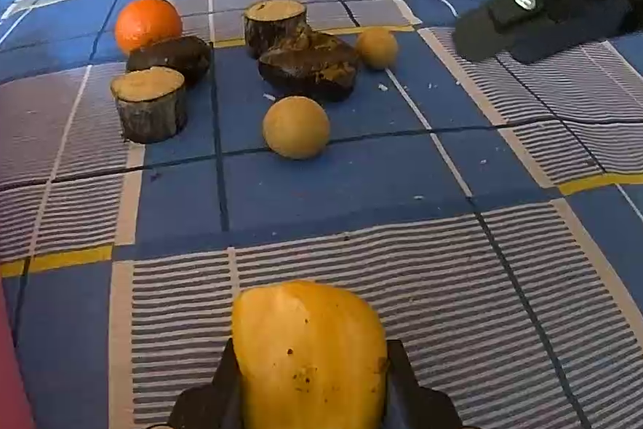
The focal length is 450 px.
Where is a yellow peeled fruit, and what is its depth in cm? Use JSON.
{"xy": [309, 344], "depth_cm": 9.9}
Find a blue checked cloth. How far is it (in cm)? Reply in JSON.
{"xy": [608, 245], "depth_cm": 15.4}
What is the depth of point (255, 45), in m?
0.233
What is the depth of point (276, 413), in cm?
9.7
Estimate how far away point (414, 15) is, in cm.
28.3
